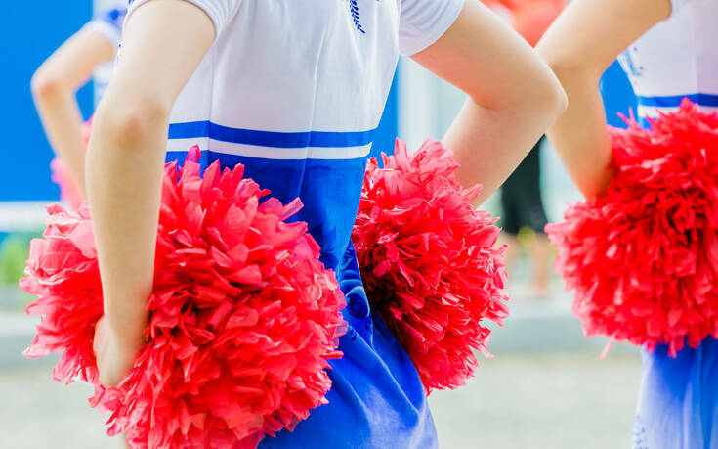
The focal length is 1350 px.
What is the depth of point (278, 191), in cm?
141.7
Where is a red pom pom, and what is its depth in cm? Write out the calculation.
Pixel: (429, 261)
Edges: (401, 142), (460, 384)
Size in pixels = sqrt((460 - 401)^2 + (384 - 142)^2) = 249 px
Real size: about 29.0 cm
Distance from the camera = focal length * real size / size in pixels = 1350 * 29.0 / 249 = 157.2 cm
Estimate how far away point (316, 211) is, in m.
1.442
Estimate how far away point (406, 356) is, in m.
1.559
